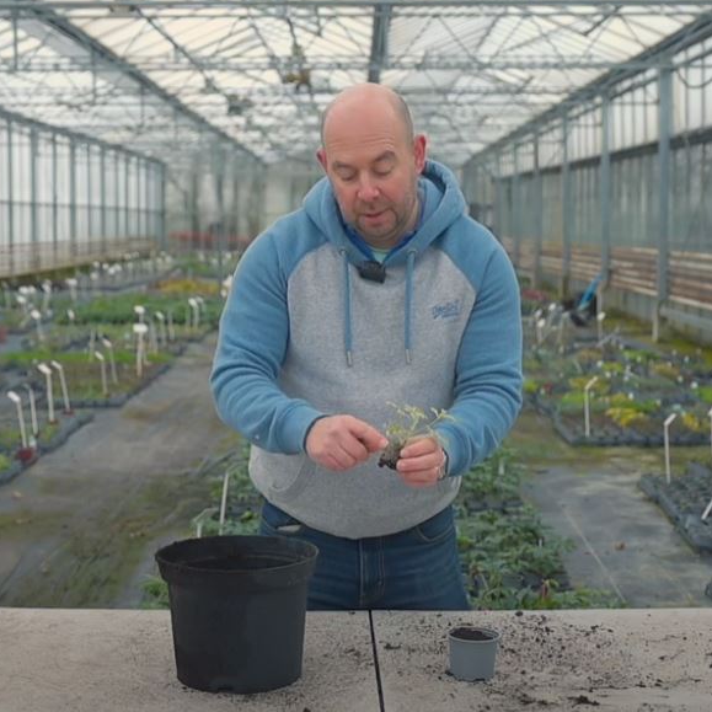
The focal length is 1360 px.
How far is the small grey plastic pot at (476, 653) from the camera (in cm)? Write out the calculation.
Edges: (473, 625), (473, 682)
Physical size: about 9.9 cm
Size in the image = 682 - 625 = 57 px
Depth = focal length * physical size / size in the image = 1360 * 9.9 / 57 = 236.2 cm
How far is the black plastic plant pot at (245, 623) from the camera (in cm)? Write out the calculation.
Edges: (154, 556), (317, 556)
Physical size: about 27.0 cm
Size in the image = 317 - 154 = 163 px
Depth = focal length * physical size / size in the image = 1360 * 27.0 / 163 = 225.3 cm
